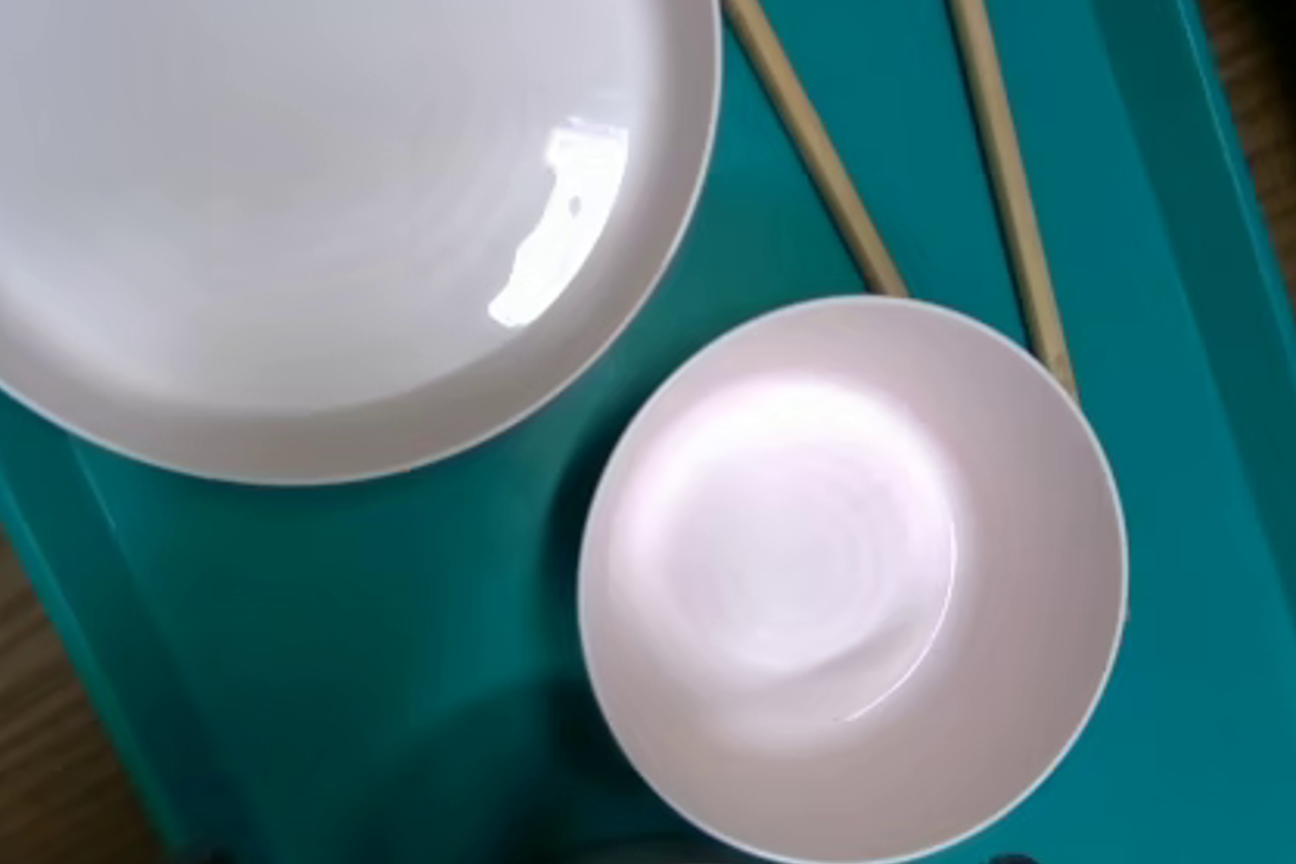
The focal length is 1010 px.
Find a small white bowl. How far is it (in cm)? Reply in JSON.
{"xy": [853, 545], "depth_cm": 25.1}
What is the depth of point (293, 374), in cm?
23.1
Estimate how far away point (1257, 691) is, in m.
0.280
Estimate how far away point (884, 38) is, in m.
0.249
